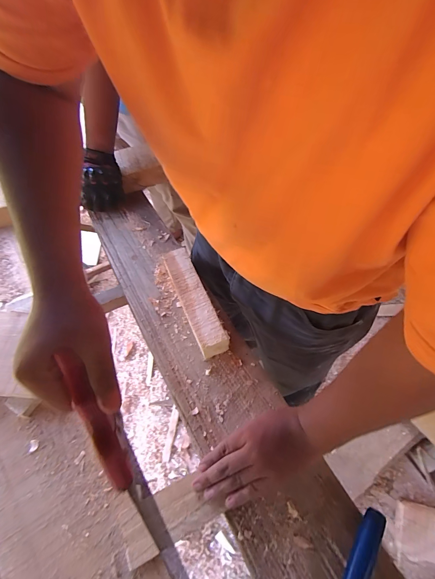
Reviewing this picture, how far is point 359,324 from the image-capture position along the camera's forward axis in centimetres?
49.3

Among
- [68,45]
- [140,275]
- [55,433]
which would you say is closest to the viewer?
[68,45]

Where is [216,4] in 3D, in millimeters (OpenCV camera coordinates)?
(-1, -145, 150)

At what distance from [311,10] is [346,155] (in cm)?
6.3

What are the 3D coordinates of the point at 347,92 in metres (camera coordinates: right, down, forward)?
(0.059, -0.090, 0.134)

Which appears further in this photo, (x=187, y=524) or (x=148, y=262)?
(x=148, y=262)

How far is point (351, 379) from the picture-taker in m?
0.316

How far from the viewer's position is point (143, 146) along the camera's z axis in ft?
2.666

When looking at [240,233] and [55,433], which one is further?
[55,433]

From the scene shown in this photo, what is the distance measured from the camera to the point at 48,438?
0.454 metres

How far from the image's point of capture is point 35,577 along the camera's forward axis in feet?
1.178

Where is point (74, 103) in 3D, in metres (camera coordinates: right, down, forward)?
(-0.151, -0.198, 0.313)

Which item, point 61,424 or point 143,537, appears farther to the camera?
point 61,424

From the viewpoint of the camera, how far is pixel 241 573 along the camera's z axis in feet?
2.857

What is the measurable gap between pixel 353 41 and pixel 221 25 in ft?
0.231

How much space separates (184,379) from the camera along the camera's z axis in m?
0.497

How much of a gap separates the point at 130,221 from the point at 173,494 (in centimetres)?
58.4

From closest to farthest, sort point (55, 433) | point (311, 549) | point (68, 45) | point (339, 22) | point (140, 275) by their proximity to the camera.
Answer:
point (339, 22) → point (68, 45) → point (311, 549) → point (55, 433) → point (140, 275)

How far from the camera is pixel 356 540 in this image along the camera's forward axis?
14.13 inches

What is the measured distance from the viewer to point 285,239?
25.4 cm

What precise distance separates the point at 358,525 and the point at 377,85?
478 mm

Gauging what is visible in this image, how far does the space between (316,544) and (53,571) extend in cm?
32.7

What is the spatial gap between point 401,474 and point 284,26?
123.7cm
